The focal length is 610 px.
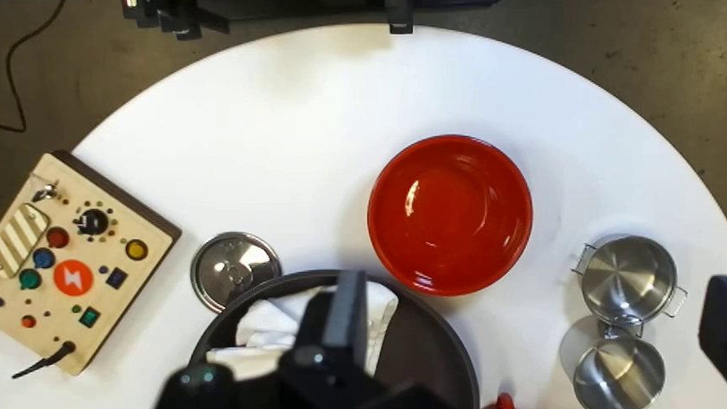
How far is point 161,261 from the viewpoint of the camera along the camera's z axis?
678mm

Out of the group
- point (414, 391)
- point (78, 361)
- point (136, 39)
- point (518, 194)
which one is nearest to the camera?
point (414, 391)

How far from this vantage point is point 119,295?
2.205 ft

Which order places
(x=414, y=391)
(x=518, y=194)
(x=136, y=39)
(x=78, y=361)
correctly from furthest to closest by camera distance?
(x=136, y=39), (x=78, y=361), (x=518, y=194), (x=414, y=391)

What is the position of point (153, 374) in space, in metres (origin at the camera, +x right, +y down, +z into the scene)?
(-0.237, 0.193, 0.711)

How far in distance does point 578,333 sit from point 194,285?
1.391 feet

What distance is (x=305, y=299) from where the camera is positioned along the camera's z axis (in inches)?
25.59

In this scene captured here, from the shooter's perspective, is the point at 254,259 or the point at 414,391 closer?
the point at 414,391

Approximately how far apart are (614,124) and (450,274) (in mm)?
233

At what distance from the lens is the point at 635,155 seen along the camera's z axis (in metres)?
0.63

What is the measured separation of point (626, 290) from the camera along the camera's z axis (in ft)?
2.06

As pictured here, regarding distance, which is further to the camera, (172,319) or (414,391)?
(172,319)

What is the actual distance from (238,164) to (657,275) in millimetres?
453

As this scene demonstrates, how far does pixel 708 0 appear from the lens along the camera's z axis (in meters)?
1.28

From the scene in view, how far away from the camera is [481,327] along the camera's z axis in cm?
67.3

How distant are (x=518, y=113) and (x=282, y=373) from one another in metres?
0.56

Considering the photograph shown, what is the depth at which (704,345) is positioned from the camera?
0.15m

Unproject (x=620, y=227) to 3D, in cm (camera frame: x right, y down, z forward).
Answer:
(27.9, 2.5, 64.2)

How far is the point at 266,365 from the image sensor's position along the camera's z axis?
643 millimetres

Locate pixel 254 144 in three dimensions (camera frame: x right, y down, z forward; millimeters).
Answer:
(-112, -62, 653)

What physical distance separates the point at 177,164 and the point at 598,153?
1.453 feet

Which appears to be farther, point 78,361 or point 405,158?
point 78,361

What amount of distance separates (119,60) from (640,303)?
1.25m
